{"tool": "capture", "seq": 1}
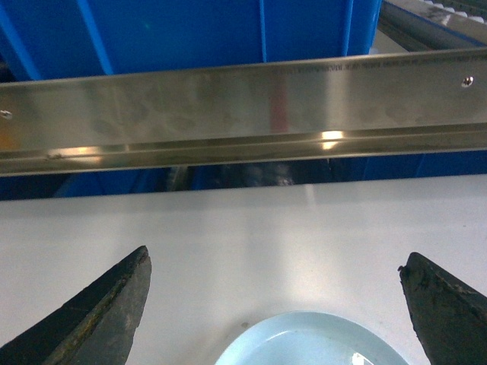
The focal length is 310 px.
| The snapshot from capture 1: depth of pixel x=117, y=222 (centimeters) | 37.9 |
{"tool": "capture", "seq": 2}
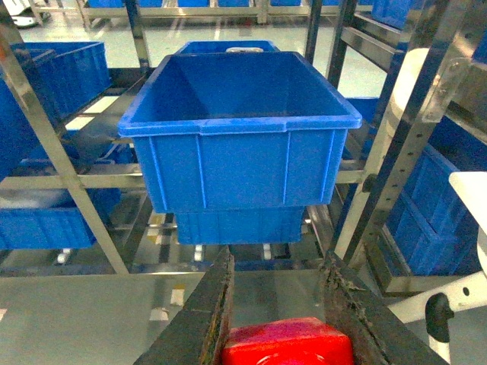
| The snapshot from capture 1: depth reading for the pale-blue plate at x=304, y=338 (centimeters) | 26.4 |
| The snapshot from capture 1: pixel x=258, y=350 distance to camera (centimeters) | 26.2 |
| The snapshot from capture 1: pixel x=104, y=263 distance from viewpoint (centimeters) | 34.0 |
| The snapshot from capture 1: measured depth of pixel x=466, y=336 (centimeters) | 7.3 |
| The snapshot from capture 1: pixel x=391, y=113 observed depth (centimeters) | 27.4 |
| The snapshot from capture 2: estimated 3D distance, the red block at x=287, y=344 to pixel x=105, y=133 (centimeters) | 86.0 |
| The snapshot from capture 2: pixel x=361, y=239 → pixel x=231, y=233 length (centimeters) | 41.1 |
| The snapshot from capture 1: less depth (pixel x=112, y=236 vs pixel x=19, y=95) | pixel x=19, y=95 |
